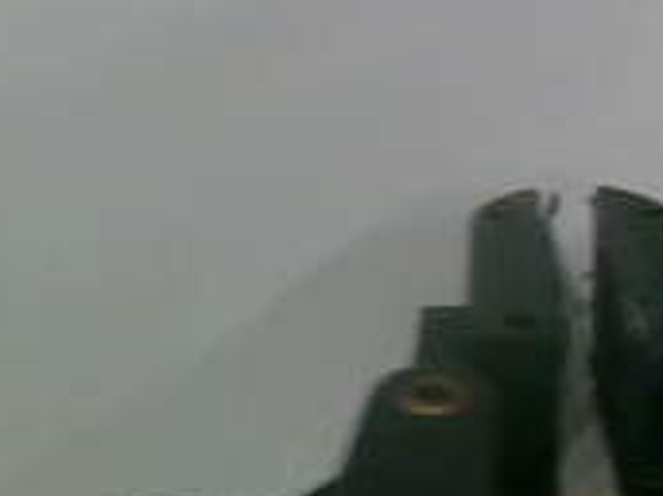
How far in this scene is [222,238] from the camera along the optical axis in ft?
0.416

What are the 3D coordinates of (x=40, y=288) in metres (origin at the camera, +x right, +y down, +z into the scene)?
(-0.039, 0.005, 0.127)

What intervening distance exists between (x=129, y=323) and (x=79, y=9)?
0.057 meters

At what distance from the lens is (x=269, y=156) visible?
0.132 m

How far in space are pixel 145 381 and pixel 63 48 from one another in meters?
0.054

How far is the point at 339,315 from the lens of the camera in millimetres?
119

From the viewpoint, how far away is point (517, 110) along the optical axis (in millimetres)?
129

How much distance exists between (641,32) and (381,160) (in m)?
0.049

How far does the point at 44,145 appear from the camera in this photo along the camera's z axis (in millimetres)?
126

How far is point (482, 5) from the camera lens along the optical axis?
139 mm

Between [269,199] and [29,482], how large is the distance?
48mm

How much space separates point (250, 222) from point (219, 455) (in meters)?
0.033

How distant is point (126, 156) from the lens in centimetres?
13.5

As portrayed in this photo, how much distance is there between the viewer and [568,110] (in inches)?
5.02

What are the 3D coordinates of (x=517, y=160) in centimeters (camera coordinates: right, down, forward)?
(2.8, -1.3, 12.5)

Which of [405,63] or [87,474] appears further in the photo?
[405,63]

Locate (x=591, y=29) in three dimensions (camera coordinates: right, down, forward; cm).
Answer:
(4.3, -3.6, 13.3)

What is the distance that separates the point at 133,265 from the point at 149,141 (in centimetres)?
2.1

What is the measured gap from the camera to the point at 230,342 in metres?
0.120
